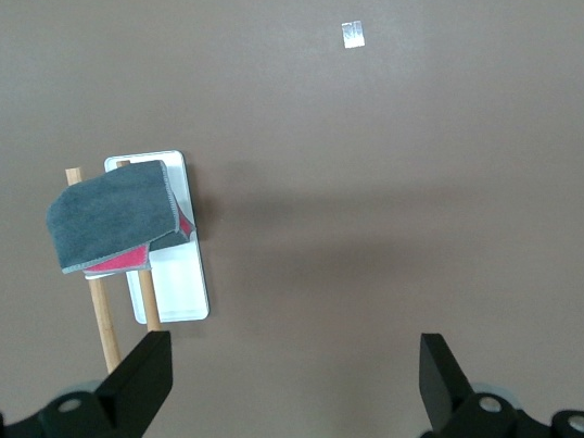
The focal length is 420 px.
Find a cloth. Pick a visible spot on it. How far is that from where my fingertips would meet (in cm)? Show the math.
Where the fingertips would meet: at (298, 341), depth ≈ 16.4 cm
Cloth: at (108, 215), depth ≈ 43.8 cm
Ahead = object depth - fingertip depth = 43.8 - 16.4 = 27.4 cm
Right of the fingertips ≈ -21.7 cm
Down from the fingertips ≈ -2.7 cm
Distance = sqrt(ahead^2 + right^2 + down^2) = sqrt(27.4^2 + (-21.7)^2 + (-2.7)^2) = 35.1 cm
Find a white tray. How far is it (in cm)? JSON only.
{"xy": [177, 268], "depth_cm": 58.5}
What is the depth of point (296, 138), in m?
0.553
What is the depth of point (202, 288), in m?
0.588
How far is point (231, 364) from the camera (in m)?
0.615
